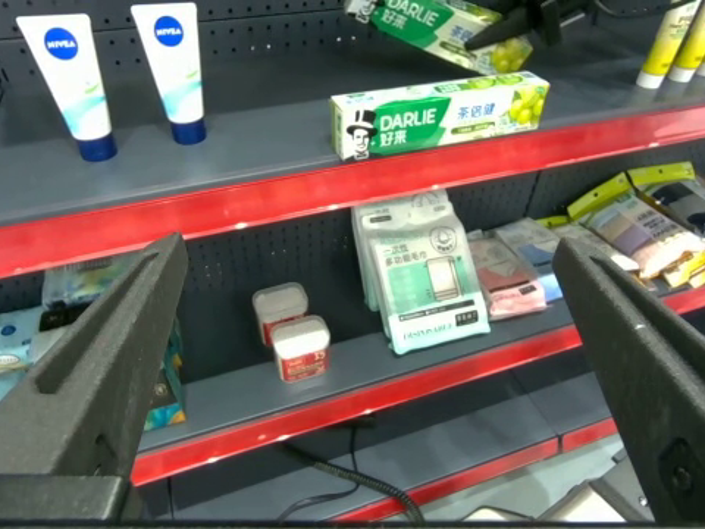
the pale green pack width, estimated (m): 0.173
depth reading for the pale green pack (m): 0.821
